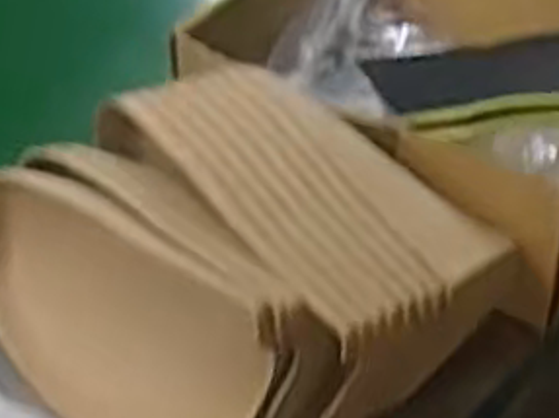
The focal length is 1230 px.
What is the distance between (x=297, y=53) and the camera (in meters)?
0.790

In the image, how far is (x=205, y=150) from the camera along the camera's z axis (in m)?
0.598

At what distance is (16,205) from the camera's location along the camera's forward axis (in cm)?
65.5

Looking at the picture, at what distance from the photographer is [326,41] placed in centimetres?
79.0

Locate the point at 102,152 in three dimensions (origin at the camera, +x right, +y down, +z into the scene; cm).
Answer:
(-8.9, -2.8, 62.9)

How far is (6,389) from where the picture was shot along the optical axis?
0.655m

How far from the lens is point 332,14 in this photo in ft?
2.600

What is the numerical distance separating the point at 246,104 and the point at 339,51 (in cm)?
18.2

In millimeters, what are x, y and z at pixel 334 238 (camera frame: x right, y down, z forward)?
(26, 14, 576)

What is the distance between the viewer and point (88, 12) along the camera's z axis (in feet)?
4.185

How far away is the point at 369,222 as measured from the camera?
22.97 inches

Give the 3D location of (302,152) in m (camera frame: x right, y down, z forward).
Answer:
(0.012, -0.027, 0.601)

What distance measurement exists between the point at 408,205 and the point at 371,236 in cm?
2.9

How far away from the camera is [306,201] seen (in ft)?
1.920
